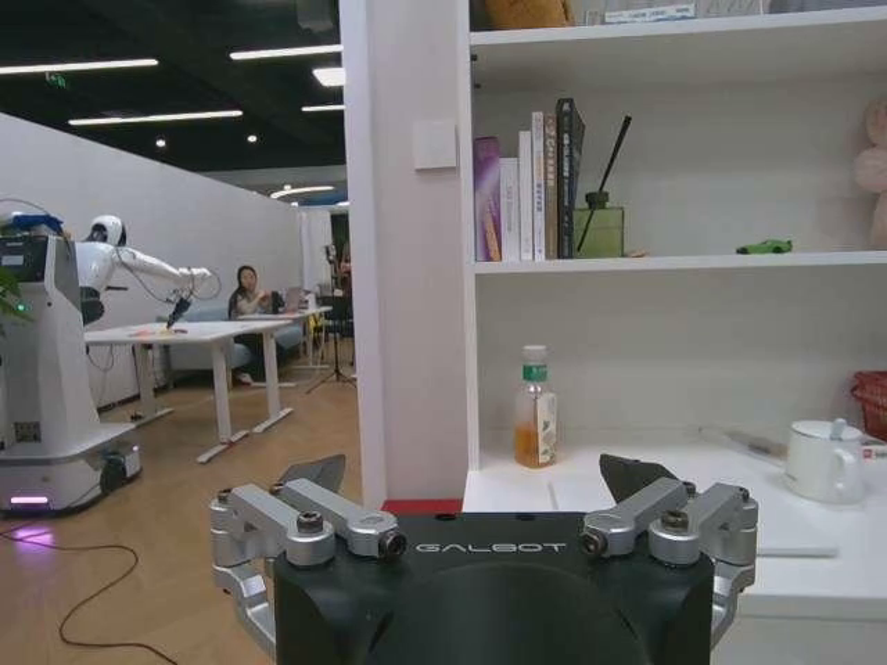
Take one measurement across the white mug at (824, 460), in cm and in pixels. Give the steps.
Real size ≈ 11.1 cm
Opposite edges: (824, 421), (824, 500)
Size in pixels = 500 − 421 = 79 px
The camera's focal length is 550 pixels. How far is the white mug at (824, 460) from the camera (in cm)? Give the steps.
Distance = focal length × real size ÷ size in pixels = 550 × 11.1 ÷ 79 = 77.3 cm
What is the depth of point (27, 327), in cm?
232.0
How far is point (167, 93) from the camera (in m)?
5.701
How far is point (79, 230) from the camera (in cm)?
381.7
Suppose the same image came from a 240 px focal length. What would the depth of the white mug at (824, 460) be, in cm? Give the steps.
Distance = focal length × real size ÷ size in pixels = 240 × 11.1 ÷ 79 = 33.7 cm
